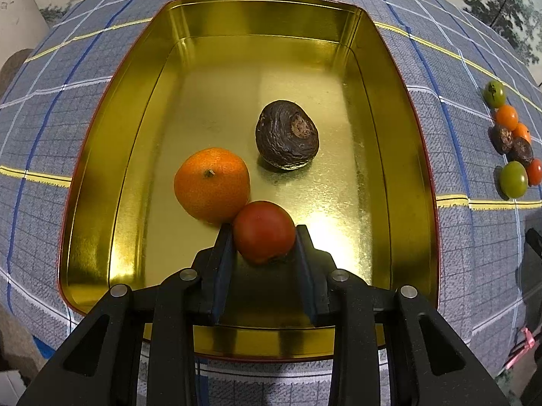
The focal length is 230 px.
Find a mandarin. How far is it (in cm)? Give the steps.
Pixel: (212, 183)
Opposite edges: (188, 214), (238, 156)
Size in pixels = √((238 - 188)² + (214 - 156)²) = 77 px
Actual size ≈ 3.9 cm
Distance from the camera = focal length × actual size / size in pixels = 230 × 3.9 / 77 = 11.6 cm
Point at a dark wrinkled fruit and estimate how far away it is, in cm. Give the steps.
Pixel: (286, 135)
Opposite edges: (274, 101), (297, 169)
Size in pixels = √((297 - 274)² + (169 - 101)²) = 72 px
Actual size ≈ 4.0 cm
Distance from the camera = focal length × actual size / size in pixels = 230 × 4.0 / 72 = 12.8 cm
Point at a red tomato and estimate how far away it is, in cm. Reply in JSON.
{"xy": [263, 231], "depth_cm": 10.1}
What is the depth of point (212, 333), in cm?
10.5
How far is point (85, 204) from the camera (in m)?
0.097
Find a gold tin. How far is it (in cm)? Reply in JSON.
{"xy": [261, 16], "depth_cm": 17.7}
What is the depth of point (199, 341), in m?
0.102
